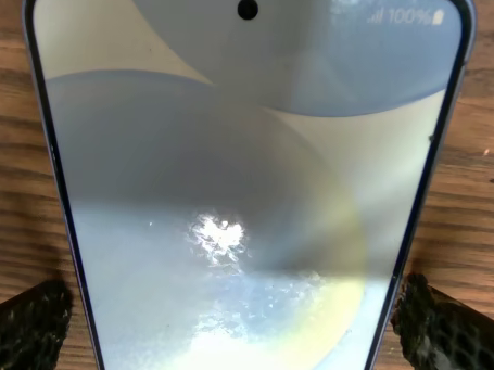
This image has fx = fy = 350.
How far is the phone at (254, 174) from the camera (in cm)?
7.7
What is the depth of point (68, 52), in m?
0.066
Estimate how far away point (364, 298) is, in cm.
9.2
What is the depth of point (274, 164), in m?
0.075
